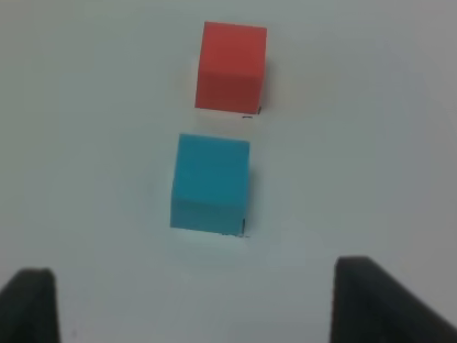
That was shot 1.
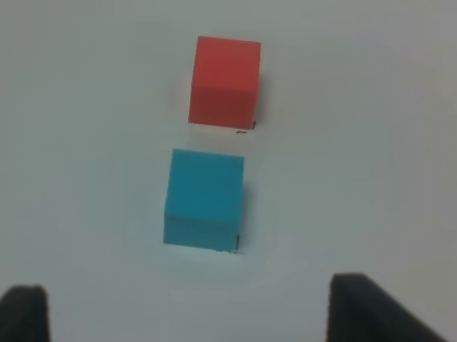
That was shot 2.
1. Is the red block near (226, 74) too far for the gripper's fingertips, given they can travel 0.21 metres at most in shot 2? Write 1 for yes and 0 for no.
1
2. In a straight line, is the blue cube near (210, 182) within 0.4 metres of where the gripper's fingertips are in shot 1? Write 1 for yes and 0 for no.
1
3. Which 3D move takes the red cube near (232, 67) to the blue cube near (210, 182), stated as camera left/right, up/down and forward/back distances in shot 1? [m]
0.016 metres left / 0.067 metres down / 0.042 metres back
